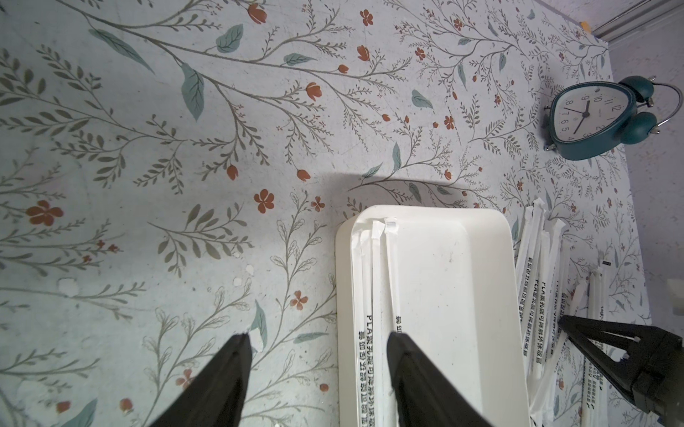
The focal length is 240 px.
end effector to the storage box near [454, 248] axial: 14.6 centimeters.
TCP to the little teal alarm clock near [595, 117] along tool axis: 27.2 centimeters.
left-right and up-down from the gripper axis to the little teal alarm clock near [595, 117]: Right 35.4 centimeters; up 4.8 centimeters.
the storage box near [454, 248] left or right of hand: Right.
